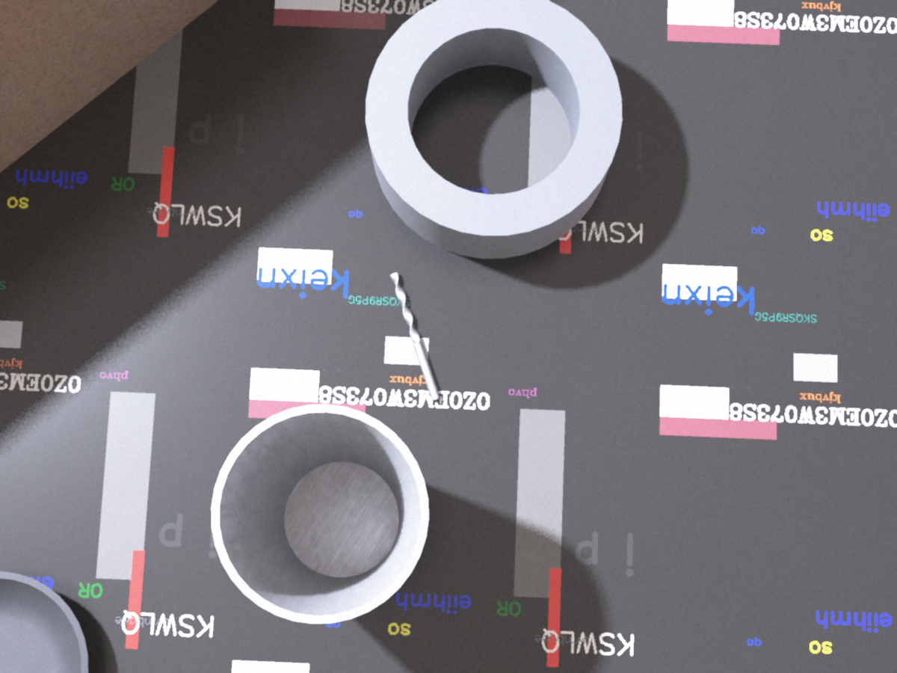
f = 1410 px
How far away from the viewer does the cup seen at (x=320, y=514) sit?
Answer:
Roughly 635 mm
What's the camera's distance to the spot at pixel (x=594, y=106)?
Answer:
Roughly 618 mm
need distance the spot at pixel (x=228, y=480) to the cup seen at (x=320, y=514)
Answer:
Roughly 103 mm
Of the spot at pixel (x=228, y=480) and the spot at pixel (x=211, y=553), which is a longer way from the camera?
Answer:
The spot at pixel (x=211, y=553)
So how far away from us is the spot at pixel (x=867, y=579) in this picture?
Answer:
Roughly 634 mm
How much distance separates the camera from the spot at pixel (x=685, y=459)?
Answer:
Roughly 642 mm
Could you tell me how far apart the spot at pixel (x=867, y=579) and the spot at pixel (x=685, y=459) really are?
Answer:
Roughly 97 mm
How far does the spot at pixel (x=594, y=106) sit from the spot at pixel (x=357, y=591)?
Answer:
Roughly 233 mm
